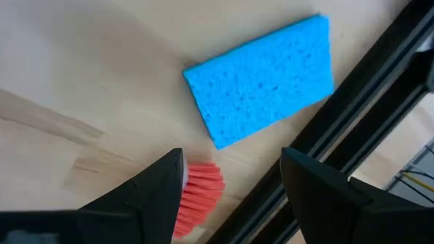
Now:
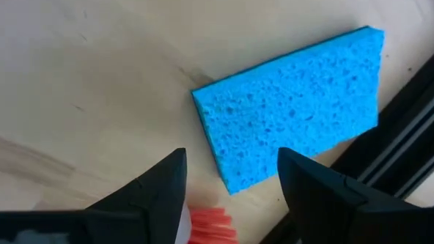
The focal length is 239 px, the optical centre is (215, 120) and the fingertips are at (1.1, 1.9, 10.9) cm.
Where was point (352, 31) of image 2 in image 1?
[305, 20]
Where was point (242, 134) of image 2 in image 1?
[222, 102]
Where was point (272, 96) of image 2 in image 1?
[242, 72]
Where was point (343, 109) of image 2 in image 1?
[302, 80]
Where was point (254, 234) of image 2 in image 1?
[241, 185]
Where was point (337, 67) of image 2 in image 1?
[293, 48]
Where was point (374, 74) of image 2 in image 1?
[326, 52]
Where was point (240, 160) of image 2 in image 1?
[222, 122]
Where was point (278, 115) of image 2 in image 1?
[249, 87]
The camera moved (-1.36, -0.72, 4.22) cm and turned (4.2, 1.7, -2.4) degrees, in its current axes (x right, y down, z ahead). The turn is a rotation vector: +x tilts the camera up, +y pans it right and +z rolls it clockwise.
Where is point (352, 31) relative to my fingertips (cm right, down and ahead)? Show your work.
Same point in image 1: (305, 20)
Lens distortion: small
Without the rotation = (305, 20) rotated by (-4.2, -1.7, 2.4) degrees = (298, 44)
Disparity in x = 298 − 352 = -54 px
Pixels from centre = 298 − 215 = 83 px
Depth = (focal length × move right − pixels from centre × move ahead) ÷ disparity = (239 × (-1.36) − 83 × 4.22) ÷ (-54) = (-325.04 − 350.26) ÷ (-54) = -675.3 ÷ (-54) = 12.5 cm
Right of the camera = (x − centre x) × depth ÷ focal length = (352 − 215) × 12.5 ÷ 239 = 7.2 cm
Down from the camera = (y − centre y) × depth ÷ focal length = (31 − 120) × 12.5 ÷ 239 = -4.7 cm
Offset = (right, down, depth) − fingertips = (7.2, -4.7, 12.5) − (1.1, 1.9, 10.9) = (6.1, -6.6, 1.6) cm
Between the fingers? no
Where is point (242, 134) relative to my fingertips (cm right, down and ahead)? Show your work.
Same point in image 1: (222, 102)
Lens distortion: small
Without the rotation = (222, 102) rotated by (-4.2, -1.7, 2.4) degrees = (215, 120)
Disparity in x = 215 − 242 = -27 px
Pixels from centre = 215 − 215 = 0 px
Depth = (focal length × move right − pixels from centre × move ahead) ÷ disparity = (239 × (-1.36) − 0 × 4.22) ÷ (-27) = (-325.04 − 0) ÷ (-27) = -325.04 ÷ (-27) = 12.0 cm
Right of the camera = (x − centre x) × depth ÷ focal length = (242 − 215) × 12.0 ÷ 239 = 1.4 cm
Down from the camera = (y − centre y) × depth ÷ focal length = (134 − 120) × 12.0 ÷ 239 = 0.7 cm
Offset = (right, down, depth) − fingertips = (1.4, 0.7, 12.0) − (1.1, 1.9, 10.9) = (0.3, -1.2, 1.1) cm
Between the fingers? maybe
